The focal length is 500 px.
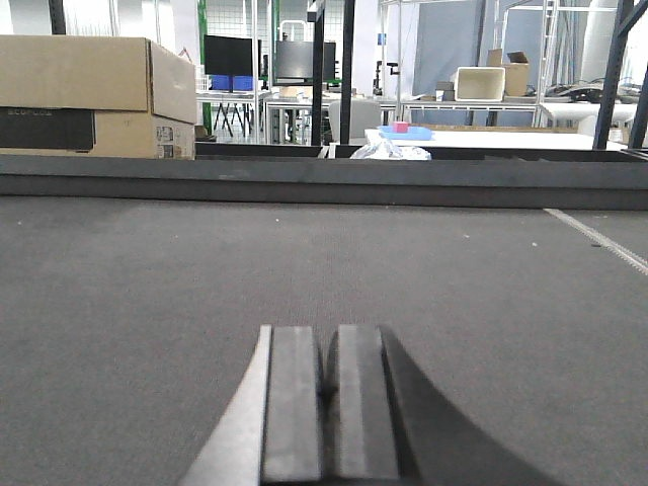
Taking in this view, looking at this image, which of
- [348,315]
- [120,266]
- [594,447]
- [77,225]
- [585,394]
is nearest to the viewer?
[594,447]

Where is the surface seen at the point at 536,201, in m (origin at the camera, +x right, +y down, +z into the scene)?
(0.380, -0.043, 0.891)

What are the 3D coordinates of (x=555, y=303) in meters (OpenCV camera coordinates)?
(0.250, 0.083, 0.540)

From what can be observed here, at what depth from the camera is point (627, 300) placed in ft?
1.794

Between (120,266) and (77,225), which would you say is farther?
(77,225)

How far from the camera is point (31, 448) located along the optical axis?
32.5cm

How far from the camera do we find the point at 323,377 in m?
0.100

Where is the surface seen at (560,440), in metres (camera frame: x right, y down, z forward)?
(0.161, 0.145, 0.340)

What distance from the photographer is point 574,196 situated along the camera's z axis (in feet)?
2.900

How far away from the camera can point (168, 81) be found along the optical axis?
3.179 ft

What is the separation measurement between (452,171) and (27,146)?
0.770 meters

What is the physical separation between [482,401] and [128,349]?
297 millimetres

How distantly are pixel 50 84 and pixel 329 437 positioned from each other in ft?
3.243

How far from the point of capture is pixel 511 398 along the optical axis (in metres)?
0.384

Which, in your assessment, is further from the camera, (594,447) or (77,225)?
(77,225)

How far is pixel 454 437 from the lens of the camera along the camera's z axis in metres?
0.077

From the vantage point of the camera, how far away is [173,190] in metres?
0.919

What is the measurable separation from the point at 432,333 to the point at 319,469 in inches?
16.44

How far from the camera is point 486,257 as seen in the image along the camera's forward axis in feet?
2.183

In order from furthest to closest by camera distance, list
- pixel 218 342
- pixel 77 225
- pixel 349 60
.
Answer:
pixel 349 60 → pixel 77 225 → pixel 218 342

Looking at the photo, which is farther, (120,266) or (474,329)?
(120,266)

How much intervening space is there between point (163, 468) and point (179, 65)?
877 millimetres

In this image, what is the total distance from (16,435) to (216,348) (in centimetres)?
15.7
